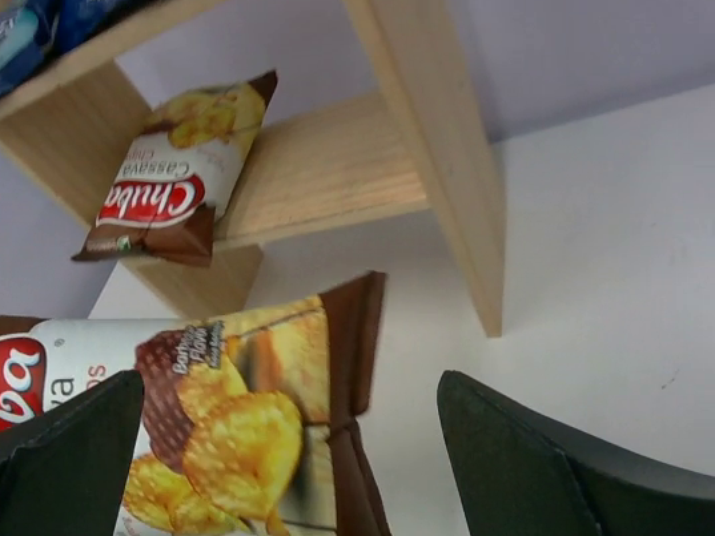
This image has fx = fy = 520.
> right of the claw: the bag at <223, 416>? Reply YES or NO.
NO.
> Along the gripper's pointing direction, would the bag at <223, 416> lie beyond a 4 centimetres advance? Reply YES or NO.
YES.
